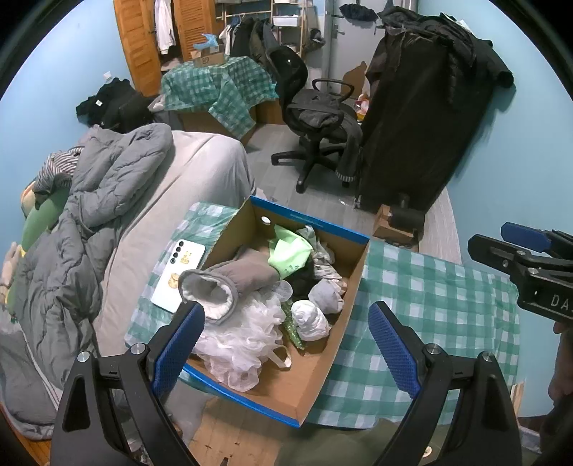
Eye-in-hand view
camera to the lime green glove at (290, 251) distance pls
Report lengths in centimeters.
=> Approx. 36.8 centimeters
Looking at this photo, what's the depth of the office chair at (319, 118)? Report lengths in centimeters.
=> Approx. 105.2 centimeters
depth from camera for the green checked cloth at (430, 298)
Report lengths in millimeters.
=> Approx. 394 millimeters
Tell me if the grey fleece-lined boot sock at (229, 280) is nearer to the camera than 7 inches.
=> No
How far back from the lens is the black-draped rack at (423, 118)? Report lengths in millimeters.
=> Approx. 716 millimeters
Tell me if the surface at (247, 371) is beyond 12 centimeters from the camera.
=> Yes
